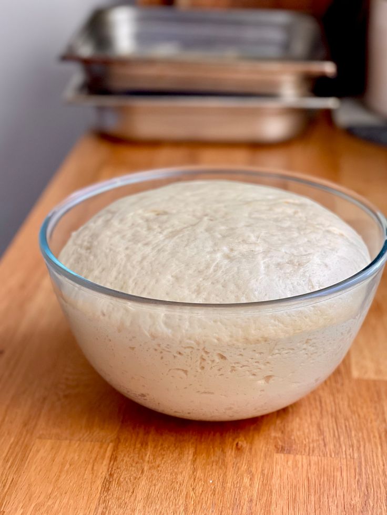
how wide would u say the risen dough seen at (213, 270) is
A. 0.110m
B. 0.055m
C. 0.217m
C.
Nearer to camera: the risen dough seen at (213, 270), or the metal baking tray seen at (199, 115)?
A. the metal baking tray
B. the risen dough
B.
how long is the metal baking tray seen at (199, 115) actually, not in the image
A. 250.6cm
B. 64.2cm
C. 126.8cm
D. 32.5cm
D.
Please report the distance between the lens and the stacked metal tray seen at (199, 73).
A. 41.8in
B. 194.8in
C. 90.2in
A.
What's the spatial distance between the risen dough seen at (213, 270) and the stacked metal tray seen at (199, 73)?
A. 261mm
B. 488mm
B.
